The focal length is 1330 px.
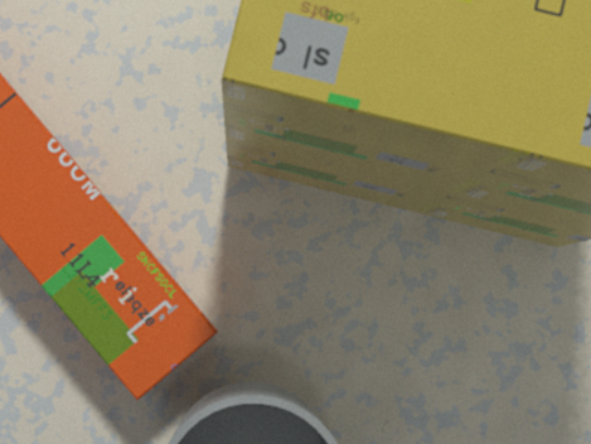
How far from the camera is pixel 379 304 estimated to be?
0.594m

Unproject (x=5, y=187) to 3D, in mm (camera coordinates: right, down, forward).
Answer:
(-120, -14, 549)

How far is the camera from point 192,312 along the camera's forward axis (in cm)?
54.9

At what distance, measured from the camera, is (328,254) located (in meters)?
0.594

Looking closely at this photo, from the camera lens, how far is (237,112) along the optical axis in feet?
1.427

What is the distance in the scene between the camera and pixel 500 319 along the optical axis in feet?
1.953

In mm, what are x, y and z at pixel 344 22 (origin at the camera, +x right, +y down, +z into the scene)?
(14, -57, 383)

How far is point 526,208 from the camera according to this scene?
0.497 metres

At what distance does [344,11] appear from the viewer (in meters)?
0.383

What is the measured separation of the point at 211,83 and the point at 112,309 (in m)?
0.117

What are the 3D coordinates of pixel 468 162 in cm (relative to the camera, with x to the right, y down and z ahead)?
(5.4, -1.9, 42.2)

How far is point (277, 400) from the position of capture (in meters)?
0.484

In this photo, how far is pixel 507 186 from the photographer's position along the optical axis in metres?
0.452
